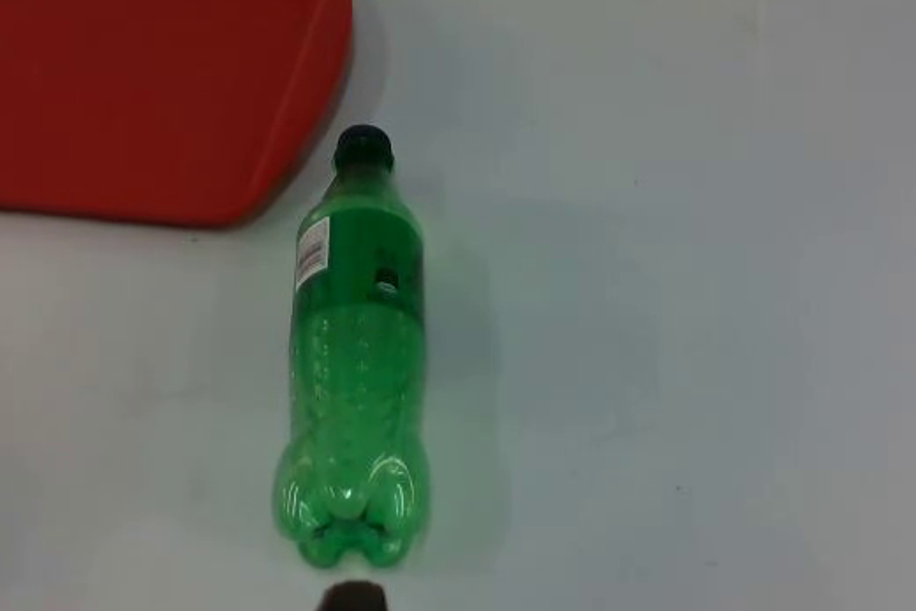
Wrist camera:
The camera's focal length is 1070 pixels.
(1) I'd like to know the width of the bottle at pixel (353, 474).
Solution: 56 millimetres
